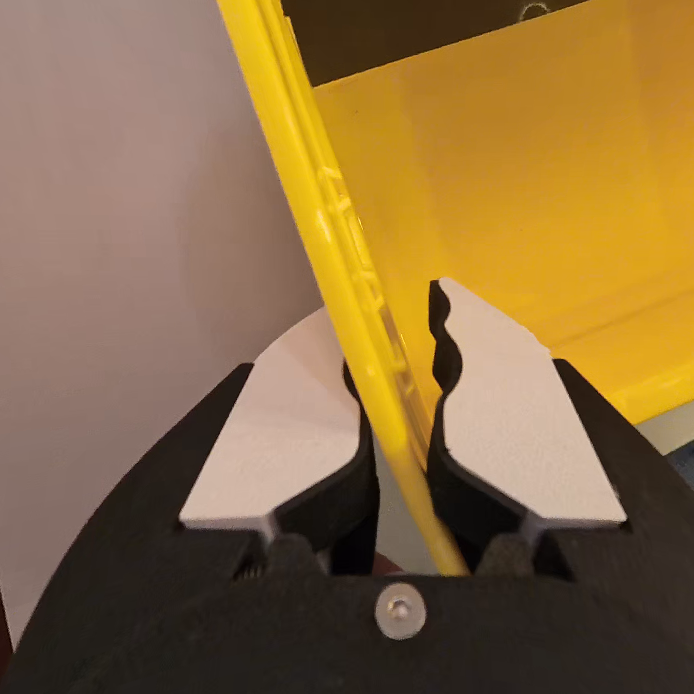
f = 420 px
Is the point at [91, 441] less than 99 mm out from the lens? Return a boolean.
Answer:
False
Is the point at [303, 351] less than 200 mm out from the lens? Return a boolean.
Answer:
True
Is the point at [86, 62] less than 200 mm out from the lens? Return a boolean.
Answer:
False
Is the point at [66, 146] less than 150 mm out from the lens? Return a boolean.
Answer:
False
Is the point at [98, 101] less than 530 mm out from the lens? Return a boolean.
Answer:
True
